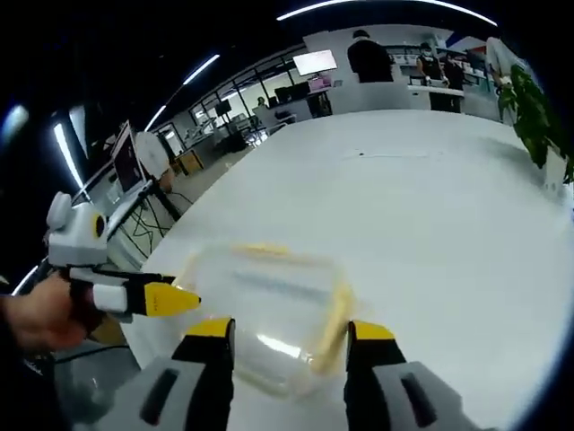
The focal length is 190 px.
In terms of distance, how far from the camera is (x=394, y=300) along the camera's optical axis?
0.527 feet

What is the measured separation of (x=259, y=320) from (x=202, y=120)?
20.875 ft

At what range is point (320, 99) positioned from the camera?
3353 millimetres

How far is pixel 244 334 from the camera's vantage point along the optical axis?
192mm

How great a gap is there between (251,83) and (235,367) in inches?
231.33

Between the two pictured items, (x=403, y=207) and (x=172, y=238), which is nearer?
(x=403, y=207)

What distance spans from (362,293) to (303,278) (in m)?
0.074

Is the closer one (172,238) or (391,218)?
(391,218)

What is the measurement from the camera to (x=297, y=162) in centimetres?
49.9

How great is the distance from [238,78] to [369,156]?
18.827ft

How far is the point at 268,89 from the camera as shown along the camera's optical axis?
413.2 centimetres

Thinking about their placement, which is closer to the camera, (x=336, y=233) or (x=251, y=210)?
(x=336, y=233)

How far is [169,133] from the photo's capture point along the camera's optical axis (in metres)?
4.390

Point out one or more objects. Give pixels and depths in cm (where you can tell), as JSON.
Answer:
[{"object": "monitor", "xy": [126, 157]}, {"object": "container", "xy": [270, 301], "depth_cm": 21.5}]

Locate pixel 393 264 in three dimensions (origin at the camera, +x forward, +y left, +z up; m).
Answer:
(0.190, -0.120, -0.037)

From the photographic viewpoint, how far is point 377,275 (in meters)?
0.189

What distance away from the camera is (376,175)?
326mm

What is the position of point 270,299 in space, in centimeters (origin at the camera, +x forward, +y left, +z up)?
(21.7, 2.1, -8.2)
